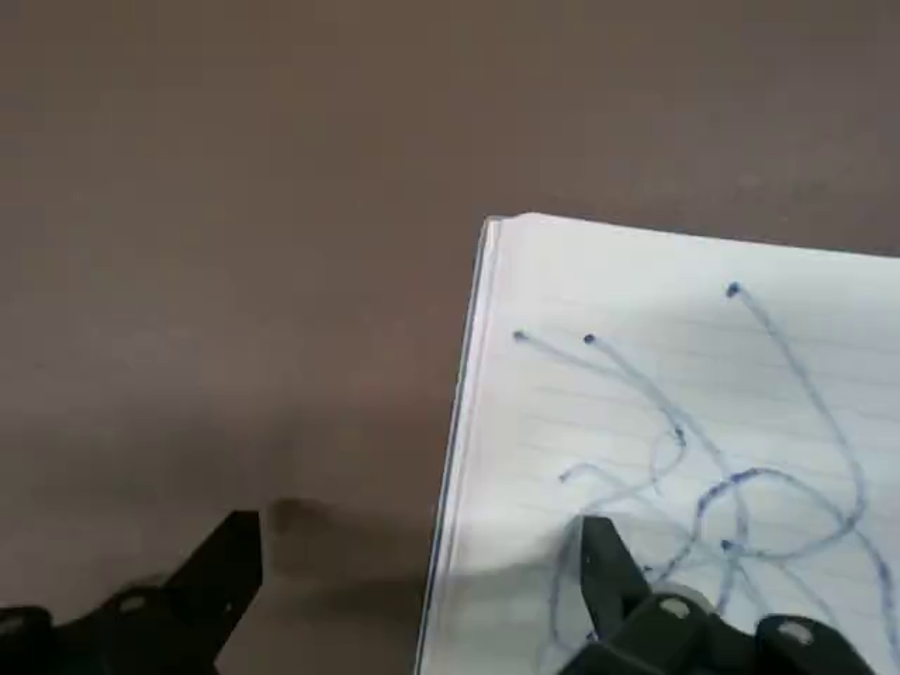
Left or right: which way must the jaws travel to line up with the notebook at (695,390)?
Right.
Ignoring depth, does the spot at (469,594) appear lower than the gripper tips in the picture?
Yes.
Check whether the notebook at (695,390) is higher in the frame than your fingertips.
Yes.
